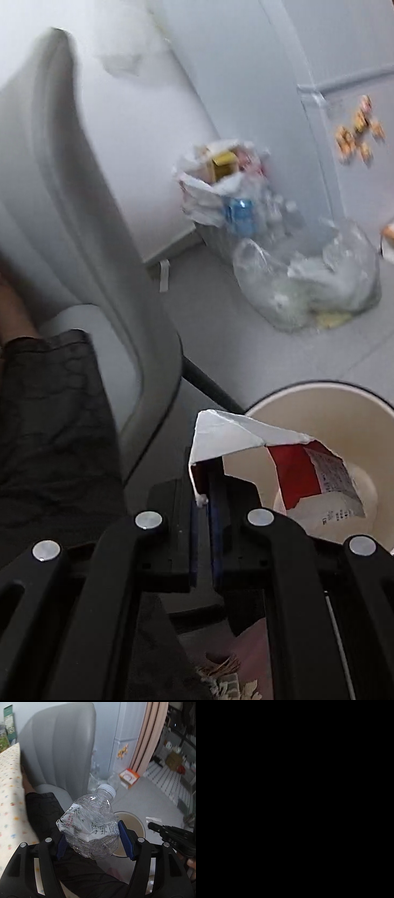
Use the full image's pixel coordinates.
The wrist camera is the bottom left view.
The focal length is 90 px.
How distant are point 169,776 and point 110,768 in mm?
1558

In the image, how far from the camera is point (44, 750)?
0.364 metres

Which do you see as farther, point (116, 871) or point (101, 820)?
point (116, 871)

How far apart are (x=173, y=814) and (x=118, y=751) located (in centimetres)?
113.1

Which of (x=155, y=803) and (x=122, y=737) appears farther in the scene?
(x=155, y=803)

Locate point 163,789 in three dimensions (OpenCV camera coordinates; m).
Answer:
(1.076, -0.161, 1.239)

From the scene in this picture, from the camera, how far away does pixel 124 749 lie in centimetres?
82.7

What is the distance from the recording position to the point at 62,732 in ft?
0.949

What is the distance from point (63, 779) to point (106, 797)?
37.6 cm

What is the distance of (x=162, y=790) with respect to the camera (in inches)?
48.36

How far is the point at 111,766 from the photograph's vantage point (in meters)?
0.930

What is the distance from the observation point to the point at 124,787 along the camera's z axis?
1.149 metres

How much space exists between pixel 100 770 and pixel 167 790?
47.03 inches

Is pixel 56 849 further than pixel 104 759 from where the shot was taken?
No

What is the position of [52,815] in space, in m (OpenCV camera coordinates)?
(-0.179, 0.063, 0.333)

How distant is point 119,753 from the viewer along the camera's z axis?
0.802 meters

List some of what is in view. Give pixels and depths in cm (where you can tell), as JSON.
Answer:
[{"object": "crushed water bottle", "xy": [91, 822]}, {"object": "round bin", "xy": [131, 824], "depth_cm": 51.8}]

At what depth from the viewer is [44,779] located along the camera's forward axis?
0.494 metres
